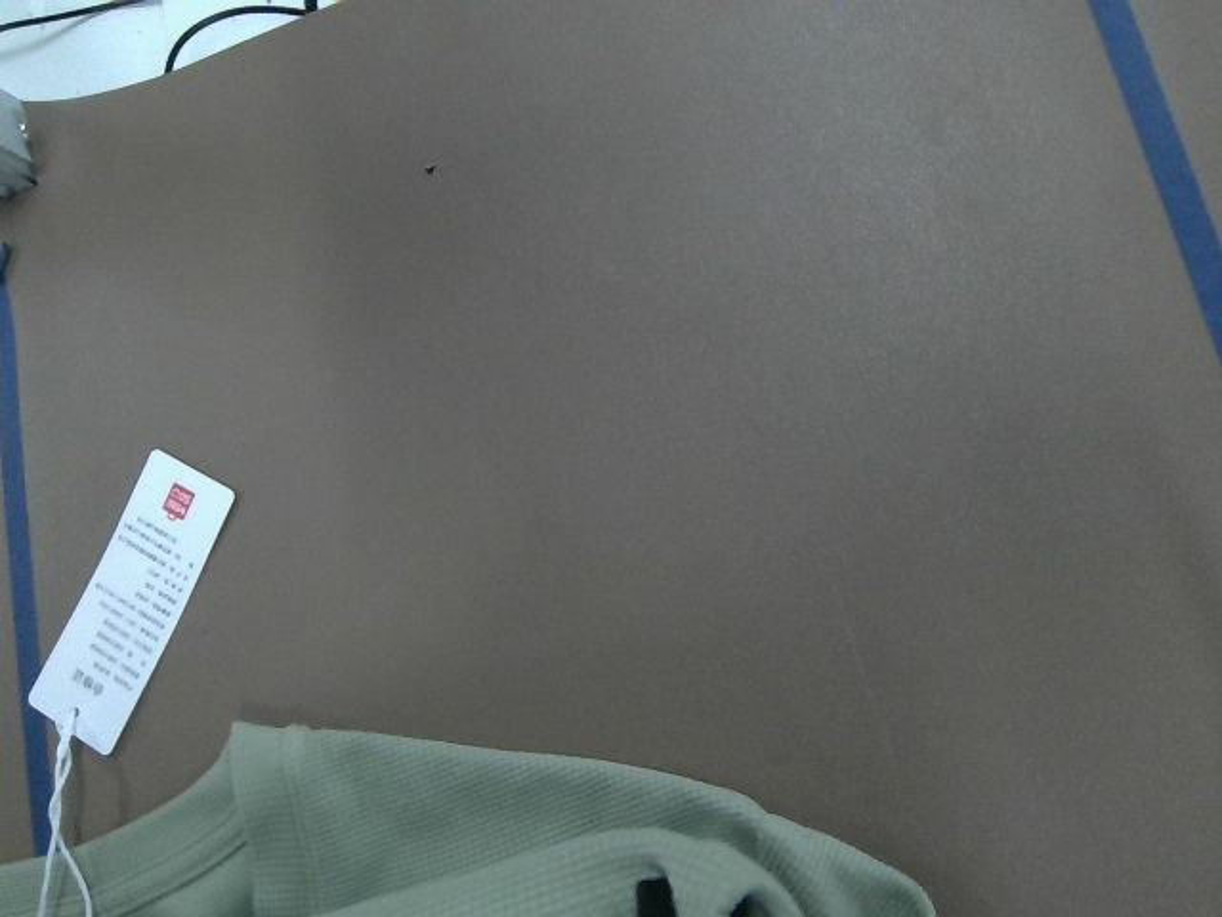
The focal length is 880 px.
Judging from the image, the tag at column 100, row 667 is about 3.6 inches long.
From the viewpoint of this photo, the tag at column 100, row 667 is 12.1 inches away.
